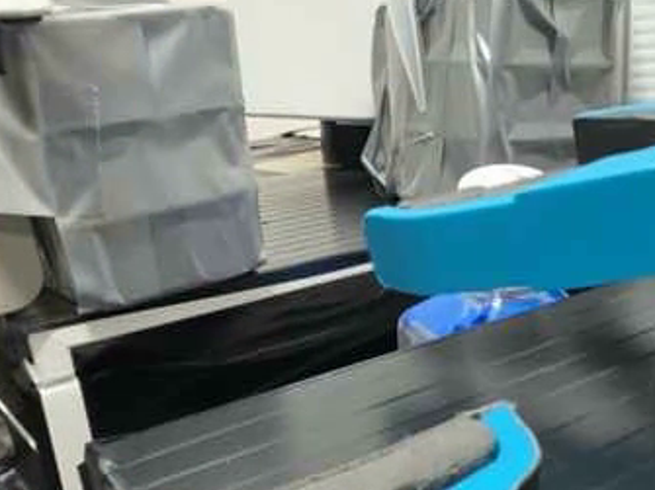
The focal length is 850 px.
[request] From the camera, how far is point column 519, row 315? (Unit: inches) Just the number.
[reply] 12.2
[request] Would you say point column 239, row 190 or point column 593, row 246 is farther from the camera?
[reply] point column 239, row 190
[request] Find the real distance, not the image one, between point column 384, row 192 and point column 239, row 190. (Unit: inches) Just the number.
[reply] 7.7
[request] How far does point column 321, row 161 lie from the point of view of this shot? (Unit: inches) Just the number.
[reply] 29.9
[request] Please report the distance between the lens and point column 153, row 143. (Unit: inches) Just the number.
[reply] 14.1
[request] What's the distance to point column 433, row 18 from the camera position? (Unit: inches) Just the number.
[reply] 18.0
[request] Depth to point column 384, row 192, please. (Unit: inches) Just the number.
[reply] 22.1
